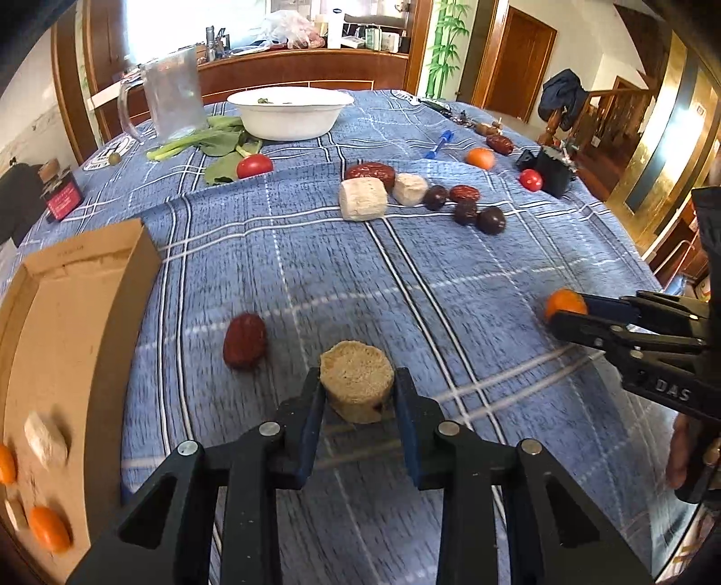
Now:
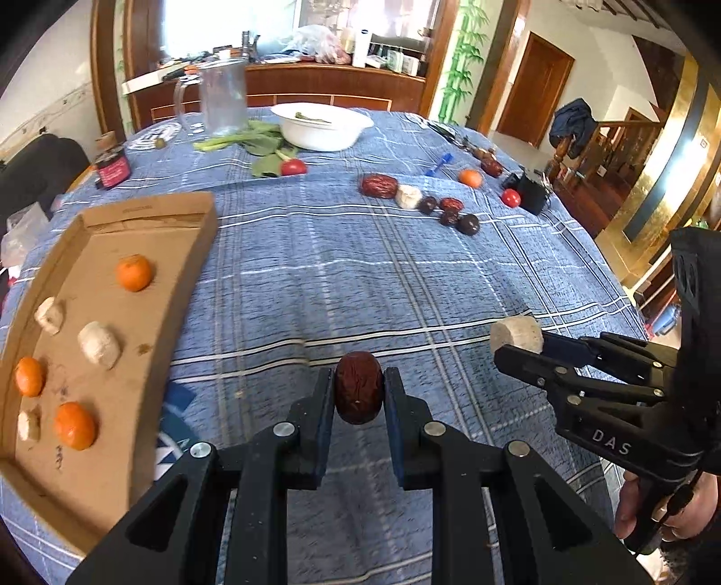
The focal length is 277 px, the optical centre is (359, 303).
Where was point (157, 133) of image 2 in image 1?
[114, 147]
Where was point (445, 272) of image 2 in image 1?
[473, 295]
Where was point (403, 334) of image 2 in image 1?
hidden
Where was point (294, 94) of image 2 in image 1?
[267, 85]
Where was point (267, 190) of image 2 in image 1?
[222, 200]
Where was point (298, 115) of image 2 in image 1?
[261, 101]
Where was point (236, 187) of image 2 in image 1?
[184, 202]
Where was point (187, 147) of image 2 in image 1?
[141, 159]
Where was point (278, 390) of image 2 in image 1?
hidden
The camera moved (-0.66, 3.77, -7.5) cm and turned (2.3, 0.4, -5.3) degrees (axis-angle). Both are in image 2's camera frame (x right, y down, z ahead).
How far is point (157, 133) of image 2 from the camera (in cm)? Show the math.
In image 1: (114, 147)
Lens distortion: too large to triangulate
Depth ≈ 37.6 cm
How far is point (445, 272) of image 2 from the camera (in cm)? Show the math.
In image 1: (473, 295)
Lens distortion: too large to triangulate
Depth ≈ 24.9 cm
